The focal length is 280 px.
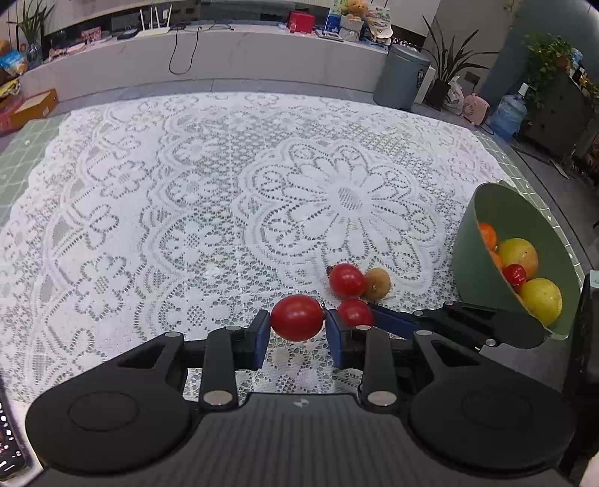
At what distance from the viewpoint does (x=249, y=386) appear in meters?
0.19

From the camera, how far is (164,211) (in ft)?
0.85

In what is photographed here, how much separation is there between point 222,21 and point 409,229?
1.78 metres

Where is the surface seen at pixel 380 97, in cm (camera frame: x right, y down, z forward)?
(49.2, -93.6, 147.6)

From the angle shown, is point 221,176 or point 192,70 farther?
point 192,70

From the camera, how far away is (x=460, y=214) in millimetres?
351

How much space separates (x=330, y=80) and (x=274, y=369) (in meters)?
1.73

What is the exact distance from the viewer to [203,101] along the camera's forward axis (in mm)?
404

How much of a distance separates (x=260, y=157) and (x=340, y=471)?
0.34 m

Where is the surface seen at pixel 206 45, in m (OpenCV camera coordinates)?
(-0.514, -1.113, 1.158)

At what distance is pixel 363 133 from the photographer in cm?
42.0

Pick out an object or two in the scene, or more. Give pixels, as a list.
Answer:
- lace tablecloth [225,195]

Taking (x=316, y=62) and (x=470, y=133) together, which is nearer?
(x=470, y=133)

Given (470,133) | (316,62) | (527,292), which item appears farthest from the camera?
(316,62)

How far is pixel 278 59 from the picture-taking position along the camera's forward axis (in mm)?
1319

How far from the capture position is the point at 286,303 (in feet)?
0.51

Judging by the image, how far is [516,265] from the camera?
23.4cm

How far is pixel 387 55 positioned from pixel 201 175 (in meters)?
1.66
